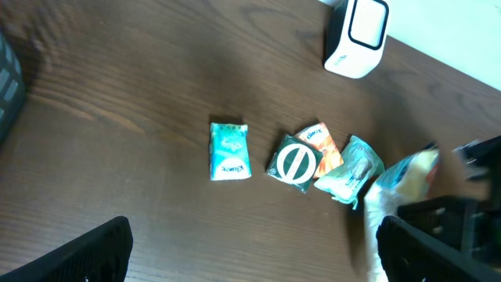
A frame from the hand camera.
Input: What distance along the pointing axis separates the jaws from the small packets at <297, 160>?
Output: Roughly 23.9cm.
Input: How far left or right should I steer the arm to line up with the small packets at <297, 160>?
Output: 6.3cm to the right.
